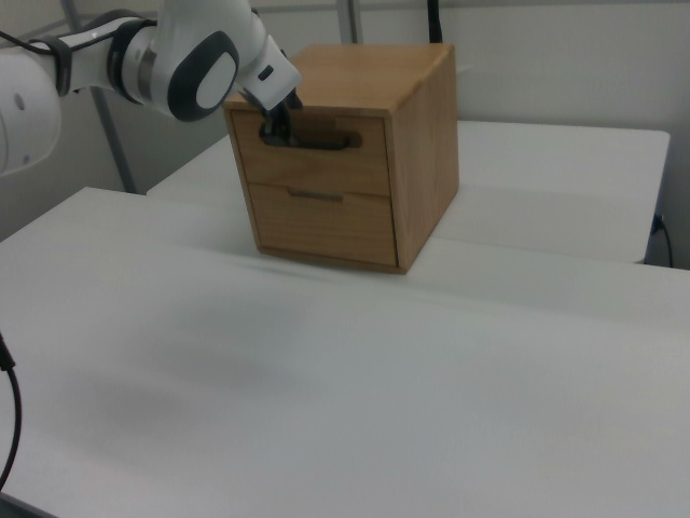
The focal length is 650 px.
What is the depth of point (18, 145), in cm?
58.3
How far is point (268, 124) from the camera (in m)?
0.943
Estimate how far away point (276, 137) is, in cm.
95.4
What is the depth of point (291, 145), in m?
1.024
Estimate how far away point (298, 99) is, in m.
1.042
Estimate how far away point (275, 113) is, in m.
0.947
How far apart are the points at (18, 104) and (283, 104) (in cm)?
44.0
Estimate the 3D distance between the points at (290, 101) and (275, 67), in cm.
21.0
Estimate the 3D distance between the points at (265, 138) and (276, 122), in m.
0.039
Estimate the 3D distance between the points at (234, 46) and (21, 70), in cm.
27.3
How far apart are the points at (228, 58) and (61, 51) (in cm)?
18.1
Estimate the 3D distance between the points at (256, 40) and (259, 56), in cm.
2.2
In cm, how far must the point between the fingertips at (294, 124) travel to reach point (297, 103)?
3.4
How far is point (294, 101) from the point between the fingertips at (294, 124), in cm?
3.6
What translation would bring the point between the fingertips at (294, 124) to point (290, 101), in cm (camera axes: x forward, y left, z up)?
-0.6, 0.6, 3.5
